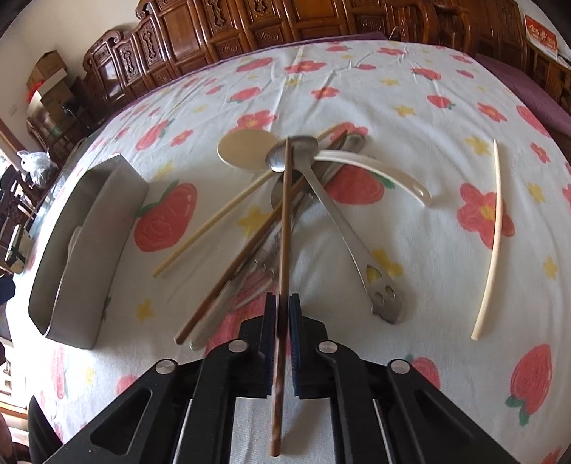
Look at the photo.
Say whether the surface at column 118, row 341 sits closer to the lens than the surface at column 122, row 207 does. Write 1 for yes and 0 for no.
1
Say whether the surface at column 253, row 96 sits closer to the lens than the surface at column 332, row 162 does. Write 1 for yes and 0 for no.
0
Say whether the surface at column 237, row 280 sits closer to the lens than the surface at column 400, row 362 does. Write 1 for yes and 0 for no.
0
